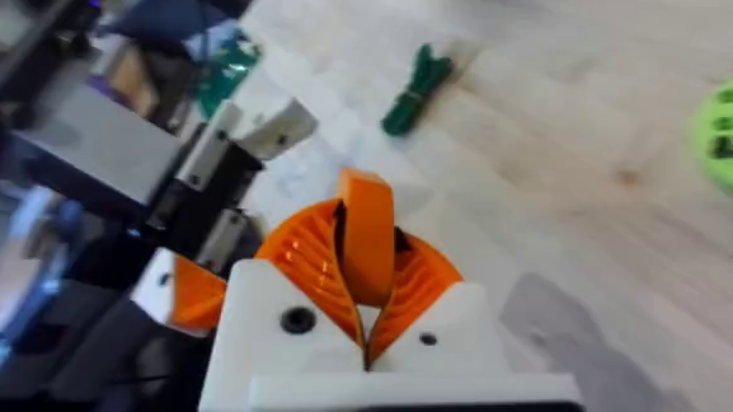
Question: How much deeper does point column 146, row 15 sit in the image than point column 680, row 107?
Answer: 92.0cm

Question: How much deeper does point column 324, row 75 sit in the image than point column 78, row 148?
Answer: 30.8cm

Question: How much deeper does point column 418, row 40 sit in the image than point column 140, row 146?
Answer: 19.0cm

